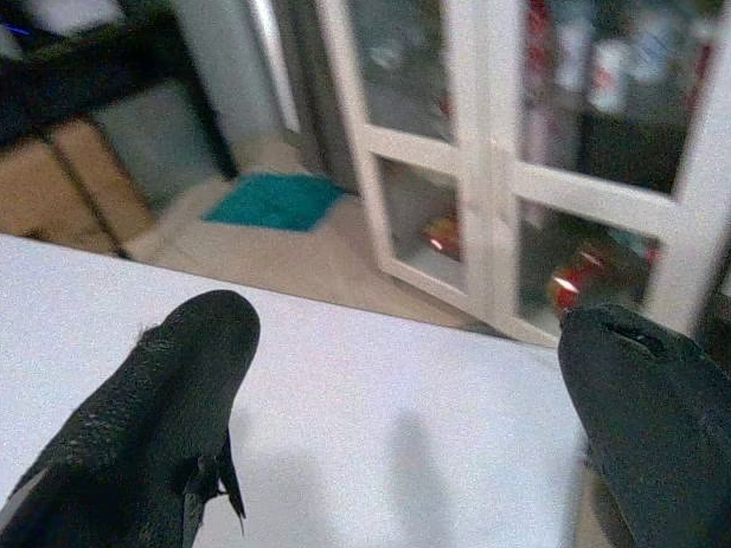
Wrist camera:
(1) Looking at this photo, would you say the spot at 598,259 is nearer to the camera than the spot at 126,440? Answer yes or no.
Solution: No
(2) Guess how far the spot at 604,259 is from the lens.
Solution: 78.5 cm
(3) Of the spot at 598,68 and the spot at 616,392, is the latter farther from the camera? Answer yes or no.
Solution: No
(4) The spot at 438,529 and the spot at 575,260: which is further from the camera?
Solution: The spot at 575,260
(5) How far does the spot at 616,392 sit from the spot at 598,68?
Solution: 65.2 cm
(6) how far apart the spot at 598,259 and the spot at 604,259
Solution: 1.0 cm
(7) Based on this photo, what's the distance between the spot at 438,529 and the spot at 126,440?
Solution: 15.2 cm
